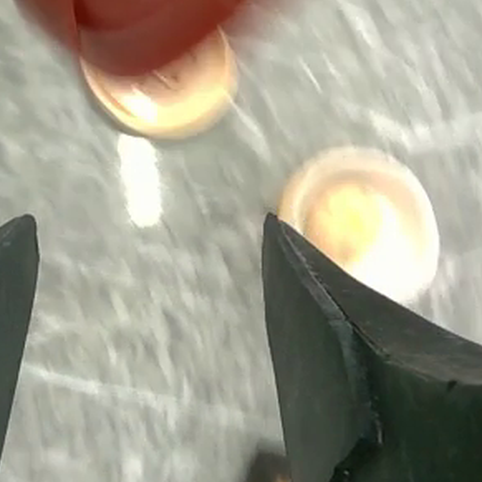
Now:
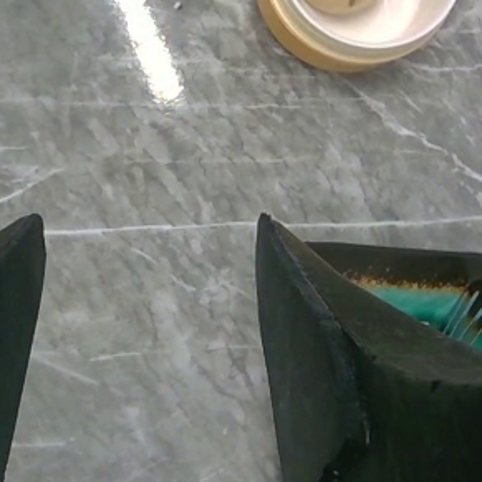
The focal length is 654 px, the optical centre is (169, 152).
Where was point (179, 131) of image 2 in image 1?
[181, 318]
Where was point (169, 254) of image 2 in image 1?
[147, 421]
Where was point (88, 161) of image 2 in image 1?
[102, 325]
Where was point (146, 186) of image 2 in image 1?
[144, 359]
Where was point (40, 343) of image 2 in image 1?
[20, 472]
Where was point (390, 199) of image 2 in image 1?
hidden
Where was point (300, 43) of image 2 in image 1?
hidden
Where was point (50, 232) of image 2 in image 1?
[55, 377]
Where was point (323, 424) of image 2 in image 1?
on the gripper
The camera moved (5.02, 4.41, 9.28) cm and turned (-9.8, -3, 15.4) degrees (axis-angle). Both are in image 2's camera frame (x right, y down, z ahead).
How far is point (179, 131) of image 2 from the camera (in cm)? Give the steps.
In image 1: (181, 318)
Lens distortion: small
Corrected for the turn = (181, 318) rotated by (9.8, 3, -15.4) degrees = (242, 191)
Disparity in x = 242 - 179 = 63 px
Pixels from centre = 242 - 169 = 73 px
Depth = (focal length × move right - pixels from centre × move ahead) / disparity = (654 × 5.02 - 73 × 9.28) / 63 = (3283.08 - 677.44) / 63 = 2605.64 / 63 = 41.4 cm
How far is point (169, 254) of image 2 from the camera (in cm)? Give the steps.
In image 1: (147, 421)
Lens distortion: small
Corrected for the turn = (147, 421) rotated by (9.8, 3, -15.4) degrees = (235, 291)
Disparity in x = 235 - 169 = 66 px
Pixels from centre = 235 - 169 = 66 px
Depth = (focal length × move right - pixels from centre × move ahead) / disparity = (654 × 5.02 - 66 × 9.28) / 66 = (3283.08 - 612.48) / 66 = 2670.6 / 66 = 40.5 cm
